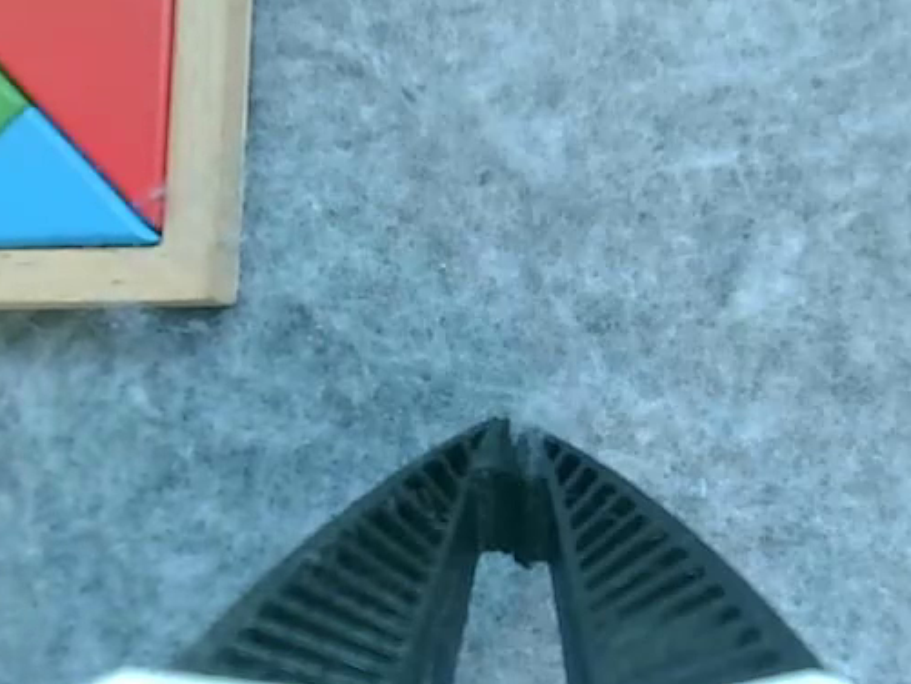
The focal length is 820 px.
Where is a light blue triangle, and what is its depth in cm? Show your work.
Position in the image: (35, 193)
Opposite edges: (60, 133), (62, 245)
Size in pixels = sqrt((62 - 60)^2 + (245 - 133)^2) = 112 px
Physical size ≈ 1.9 cm
Depth = focal length * physical size / size in pixels = 820 * 1.9 / 112 = 13.9 cm
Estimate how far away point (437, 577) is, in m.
0.094
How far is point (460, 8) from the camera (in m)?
0.146
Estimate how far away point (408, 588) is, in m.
0.093
